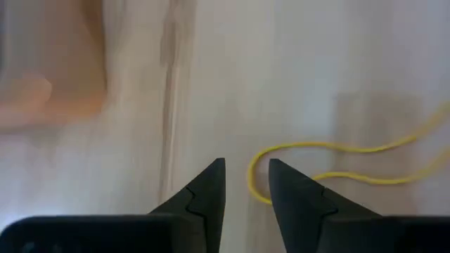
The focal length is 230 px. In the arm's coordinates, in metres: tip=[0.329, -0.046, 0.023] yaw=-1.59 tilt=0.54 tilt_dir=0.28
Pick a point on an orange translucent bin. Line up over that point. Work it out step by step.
Orange translucent bin: at (52, 59)
Going straight down, the gripper lands at: (251, 167)
Offset right in the image ≈ -0.096 m
Offset up in the image ≈ 0.054 m
Image right, in the arm's axes = (cos(yaw), sin(yaw)) = (cos(-1.59), sin(-1.59)) = (-0.019, -1.000)
Image up, in the arm's axes = (-sin(yaw), cos(yaw)) = (1.000, -0.019)
Move = offset right × image right + offset up × image up = -0.096 × (-0.019, -1.000) + 0.054 × (1.000, -0.019) = (0.056, 0.095) m
Target = tip + move = (0.329, -0.046) + (0.056, 0.095) = (0.385, 0.049) m
Distance to move = √(0.056² + 0.095²) = 0.110 m
Lined up before the move (within 0.02 m)? 0.110 ≥ 0.02, so no
